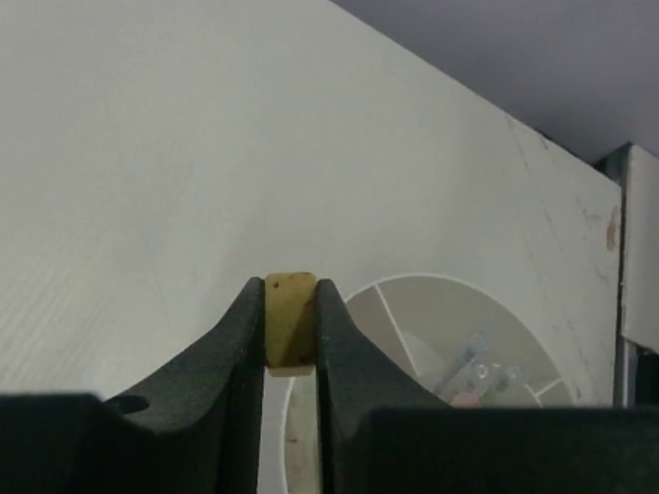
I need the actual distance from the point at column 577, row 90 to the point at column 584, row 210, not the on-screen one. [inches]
4.1
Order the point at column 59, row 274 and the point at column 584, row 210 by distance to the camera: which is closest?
point at column 59, row 274
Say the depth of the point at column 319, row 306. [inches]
5.0
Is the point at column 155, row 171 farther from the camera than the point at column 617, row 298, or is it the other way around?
point at column 617, row 298
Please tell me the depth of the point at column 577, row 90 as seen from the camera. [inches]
19.3
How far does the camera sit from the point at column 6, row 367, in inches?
10.3
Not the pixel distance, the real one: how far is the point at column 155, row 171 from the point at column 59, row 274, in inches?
3.1
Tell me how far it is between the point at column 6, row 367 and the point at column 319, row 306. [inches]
7.9
